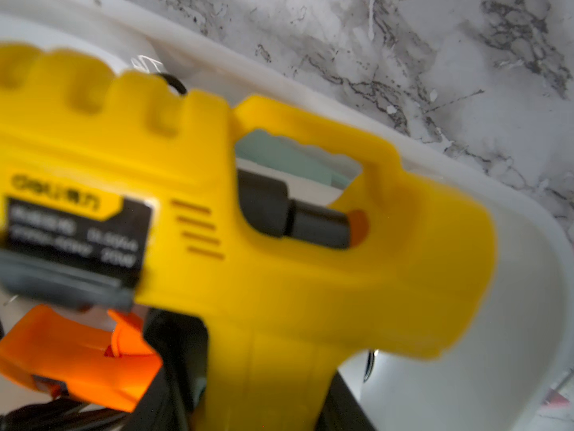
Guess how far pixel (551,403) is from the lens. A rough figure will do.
22 cm.

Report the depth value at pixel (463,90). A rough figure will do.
16 cm.

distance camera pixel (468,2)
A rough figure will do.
15 cm.

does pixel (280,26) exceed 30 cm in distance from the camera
No.

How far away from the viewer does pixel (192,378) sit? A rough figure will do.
7 cm.

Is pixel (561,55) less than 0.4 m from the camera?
Yes.

